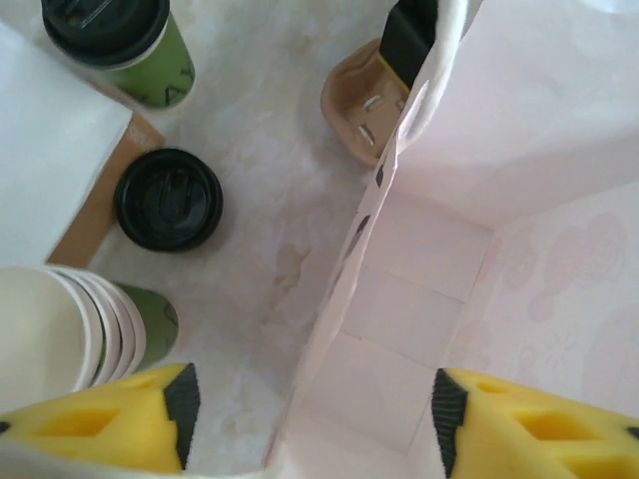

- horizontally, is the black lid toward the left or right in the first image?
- left
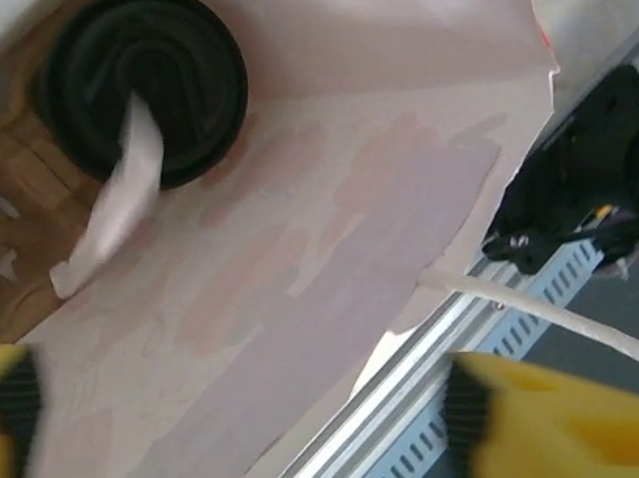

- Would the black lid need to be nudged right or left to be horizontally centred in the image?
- right
